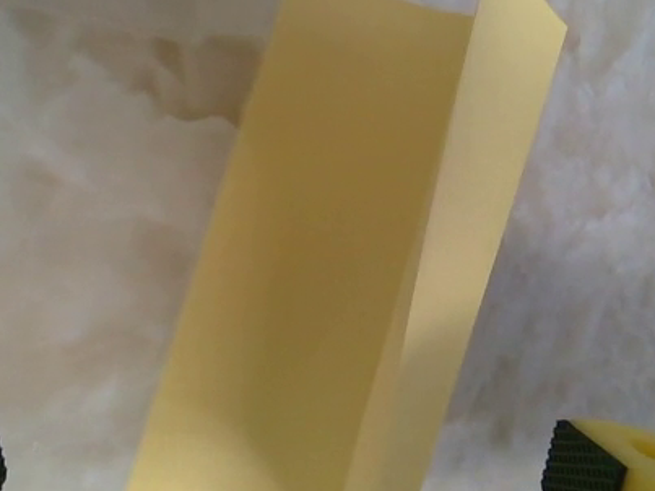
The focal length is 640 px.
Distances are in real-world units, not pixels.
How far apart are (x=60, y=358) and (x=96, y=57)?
0.08m

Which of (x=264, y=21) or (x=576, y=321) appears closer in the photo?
(x=264, y=21)

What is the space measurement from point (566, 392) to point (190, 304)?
315 millimetres

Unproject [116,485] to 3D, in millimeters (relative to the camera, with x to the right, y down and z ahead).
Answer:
(-64, 72, 191)

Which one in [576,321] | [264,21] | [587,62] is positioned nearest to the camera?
[264,21]

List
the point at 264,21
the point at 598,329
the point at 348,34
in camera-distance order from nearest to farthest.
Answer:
the point at 264,21
the point at 348,34
the point at 598,329

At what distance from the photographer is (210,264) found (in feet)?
0.64

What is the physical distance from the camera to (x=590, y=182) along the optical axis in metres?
0.38

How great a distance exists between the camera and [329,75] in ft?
0.69

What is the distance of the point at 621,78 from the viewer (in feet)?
1.23

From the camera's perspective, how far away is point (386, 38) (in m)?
0.22

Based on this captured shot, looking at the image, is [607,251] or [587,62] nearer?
[587,62]

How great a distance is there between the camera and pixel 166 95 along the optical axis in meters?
0.17

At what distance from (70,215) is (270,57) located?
77 mm

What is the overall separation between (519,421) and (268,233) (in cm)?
24.6

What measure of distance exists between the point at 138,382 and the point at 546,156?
0.780 feet

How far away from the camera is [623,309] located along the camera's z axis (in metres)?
0.47

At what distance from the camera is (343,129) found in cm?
21.8

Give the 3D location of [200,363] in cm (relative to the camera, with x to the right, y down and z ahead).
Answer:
(-4.1, 3.7, 20.3)

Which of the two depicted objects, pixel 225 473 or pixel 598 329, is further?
pixel 598 329

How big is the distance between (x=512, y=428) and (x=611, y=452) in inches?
12.61

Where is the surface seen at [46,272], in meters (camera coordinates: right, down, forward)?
(-0.072, 0.007, 0.158)

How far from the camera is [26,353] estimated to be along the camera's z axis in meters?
0.16
